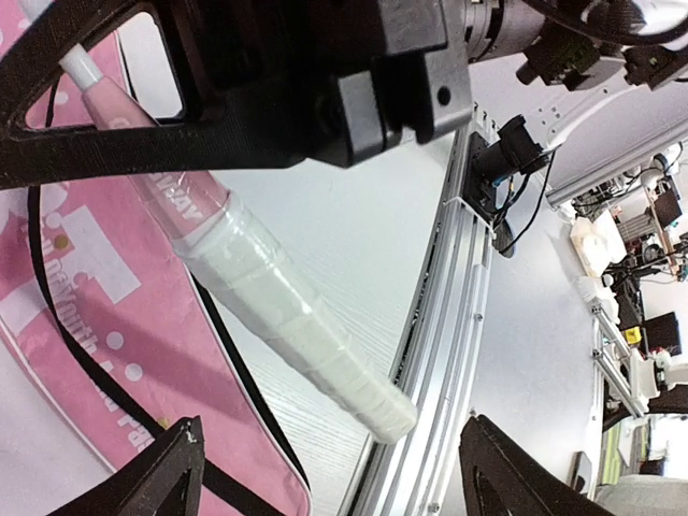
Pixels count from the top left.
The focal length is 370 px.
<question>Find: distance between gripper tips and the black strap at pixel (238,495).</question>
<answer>18.0 centimeters.</answer>
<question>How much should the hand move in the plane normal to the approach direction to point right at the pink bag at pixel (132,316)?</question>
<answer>13.8 centimeters to the left, 4.8 centimeters down.</answer>
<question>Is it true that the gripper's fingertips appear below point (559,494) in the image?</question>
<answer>No.</answer>
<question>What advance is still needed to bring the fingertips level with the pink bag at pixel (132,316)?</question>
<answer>12.0 centimeters.</answer>
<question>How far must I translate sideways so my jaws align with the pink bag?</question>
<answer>13.8 centimeters to the left.</answer>
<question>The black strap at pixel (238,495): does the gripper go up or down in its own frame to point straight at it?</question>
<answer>Down.</answer>
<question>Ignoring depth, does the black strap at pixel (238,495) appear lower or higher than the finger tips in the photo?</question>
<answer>Lower.</answer>
